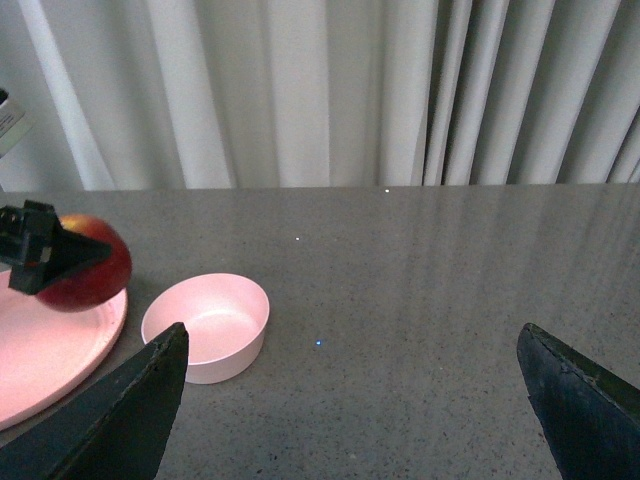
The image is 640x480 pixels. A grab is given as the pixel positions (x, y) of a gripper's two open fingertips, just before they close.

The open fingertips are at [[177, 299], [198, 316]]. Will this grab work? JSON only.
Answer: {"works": true}

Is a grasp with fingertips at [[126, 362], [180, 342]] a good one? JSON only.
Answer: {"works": true}

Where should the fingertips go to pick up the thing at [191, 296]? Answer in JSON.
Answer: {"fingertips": [[245, 323], [278, 314]]}

